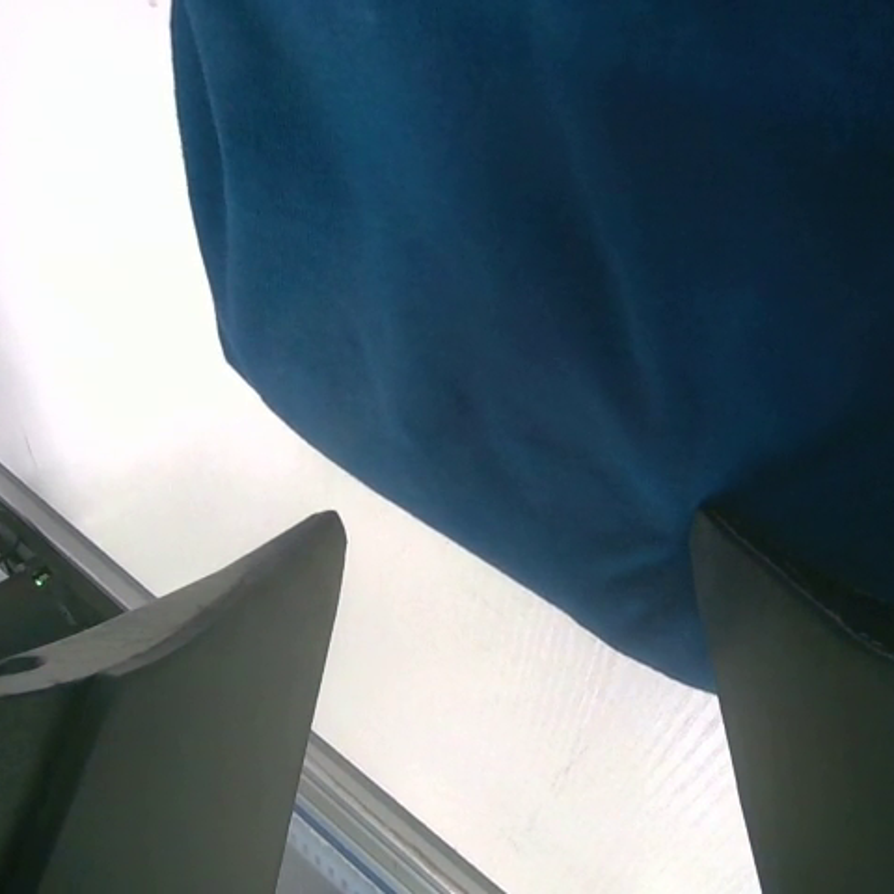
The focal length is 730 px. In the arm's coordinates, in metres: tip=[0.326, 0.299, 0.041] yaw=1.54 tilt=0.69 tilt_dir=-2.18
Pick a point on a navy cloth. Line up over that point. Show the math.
Navy cloth: pixel (580, 270)
Going straight down, the gripper lands at: (549, 509)
Error right in the picture ≈ 0.007 m
Error up in the picture ≈ 0.055 m
Picture right, in the arm's axes = (cos(yaw), sin(yaw)) = (cos(1.54), sin(1.54)) = (0.031, 1.000)
Picture up, in the arm's axes = (-sin(yaw), cos(yaw)) = (-1.000, 0.031)
Move = error right · picture right + error up · picture up = 0.007 · (0.031, 1.000) + 0.055 · (-1.000, 0.031) = (-0.055, 0.009) m
Goal = tip + move = (0.326, 0.299) + (-0.055, 0.009) = (0.271, 0.308) m
Length of the move = √((-0.055)² + 0.009²) = 0.056 m
Lined up before the move (within 0.02 m)? 0.056 ≥ 0.02, so no
